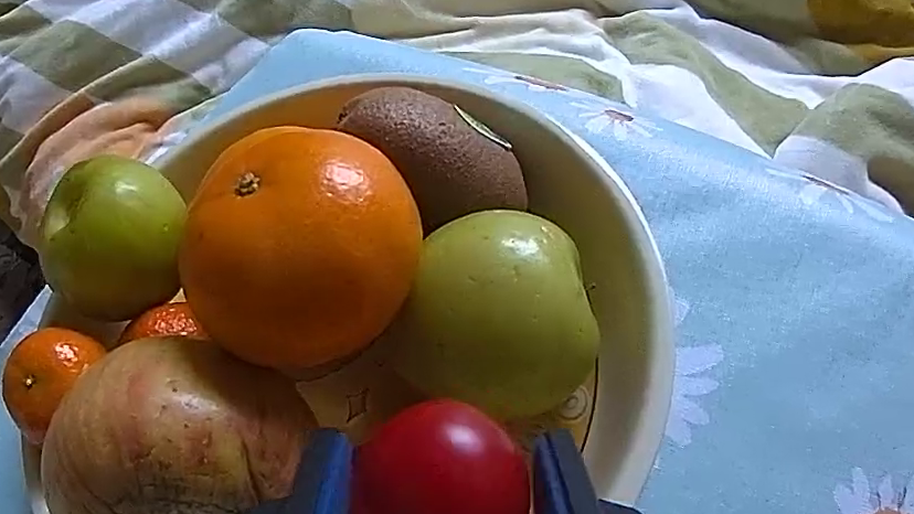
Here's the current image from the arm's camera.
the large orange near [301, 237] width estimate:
0.052 m
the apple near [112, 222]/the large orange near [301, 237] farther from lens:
the apple
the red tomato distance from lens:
0.102 m
